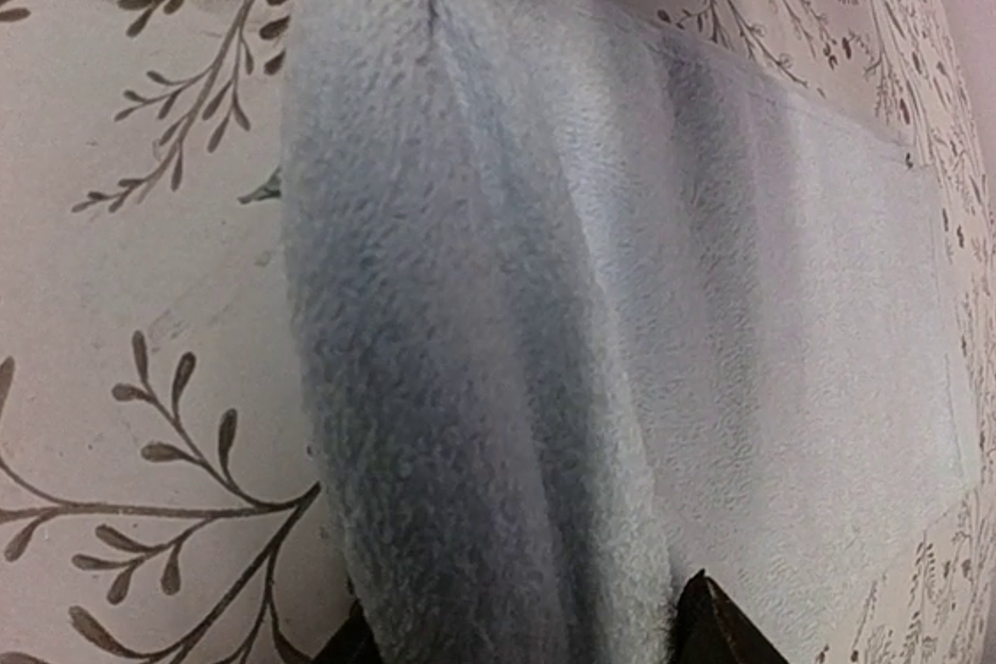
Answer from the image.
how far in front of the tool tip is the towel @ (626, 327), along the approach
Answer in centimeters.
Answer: 4.8 cm
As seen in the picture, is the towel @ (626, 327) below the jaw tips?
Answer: no
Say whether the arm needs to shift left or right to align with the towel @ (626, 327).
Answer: right
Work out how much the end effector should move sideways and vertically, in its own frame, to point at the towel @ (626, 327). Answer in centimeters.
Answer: right: 1.8 cm / up: 2.9 cm
